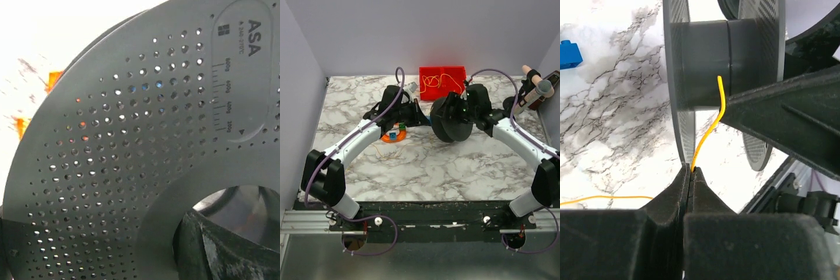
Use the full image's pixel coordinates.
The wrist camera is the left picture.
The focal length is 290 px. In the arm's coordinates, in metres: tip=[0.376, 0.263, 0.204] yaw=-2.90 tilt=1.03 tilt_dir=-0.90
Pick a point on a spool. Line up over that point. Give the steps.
Spool: at (128, 175)
Where the gripper would land: (97, 206)
Offset right in the image ≈ 0.037 m
Offset up in the image ≈ 0.017 m
Image right, in the arm's axes = (cos(yaw), sin(yaw)) = (cos(-2.90), sin(-2.90)) = (-0.971, -0.239)
Image up, in the arm's axes = (-sin(yaw), cos(yaw)) = (0.239, -0.971)
Move = offset right × image right + offset up × image up = 0.037 × (-0.971, -0.239) + 0.017 × (0.239, -0.971) = (-0.032, -0.025) m
Goal = tip + move = (0.376, 0.263) + (-0.032, -0.025) = (0.344, 0.238) m
Distance to move = √((-0.032)² + (-0.025)²) = 0.041 m
Lined up to begin with (within 0.02 m)? 0.041 ≥ 0.02, so no
